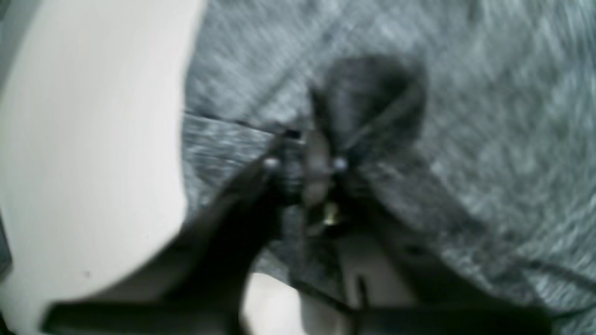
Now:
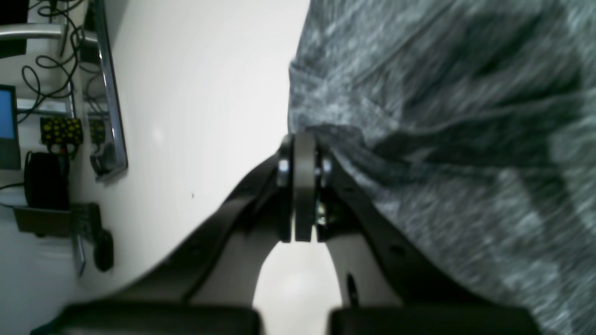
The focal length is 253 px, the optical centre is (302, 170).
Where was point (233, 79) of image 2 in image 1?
[119, 153]
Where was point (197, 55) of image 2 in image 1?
[77, 133]
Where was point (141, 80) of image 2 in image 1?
[11, 163]
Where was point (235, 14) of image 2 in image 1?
[111, 97]
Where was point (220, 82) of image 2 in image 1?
[107, 156]
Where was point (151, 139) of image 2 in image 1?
[32, 225]
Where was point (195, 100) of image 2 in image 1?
[82, 176]
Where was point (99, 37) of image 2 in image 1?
out of view
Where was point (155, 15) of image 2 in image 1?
[22, 96]
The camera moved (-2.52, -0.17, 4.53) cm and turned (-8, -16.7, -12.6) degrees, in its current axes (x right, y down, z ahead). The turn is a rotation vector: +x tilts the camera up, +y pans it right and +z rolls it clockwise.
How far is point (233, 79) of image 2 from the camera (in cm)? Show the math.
In image 1: (119, 153)
Lens distortion: small
Corrected for the turn = (119, 153) rotated by (8, 16.7, 12.6) degrees = (221, 94)
Disparity in y = 94 − 79 = 15 px
Pixels from centre = 94 − 170 = -76 px
Depth = (focal length × move down − pixels from centre × move ahead) ÷ disparity = (253 × (-0.17) − (-76) × 4.53) ÷ 15 = (-43.01 − (-344.28)) ÷ 15 = 301.27 ÷ 15 = 20.1 cm
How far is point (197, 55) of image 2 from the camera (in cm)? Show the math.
In image 1: (77, 133)
Lens distortion: small
Corrected for the turn = (77, 133) rotated by (8, 16.7, 12.6) degrees = (193, 71)
Disparity in y = 71 − 55 = 16 px
Pixels from centre = 71 − 170 = -99 px
Depth = (focal length × move down − pixels from centre × move ahead) ÷ disparity = (253 × (-0.17) − (-99) × 4.53) ÷ 16 = (-43.01 − (-448.47)) ÷ 16 = 405.46 ÷ 16 = 25.3 cm
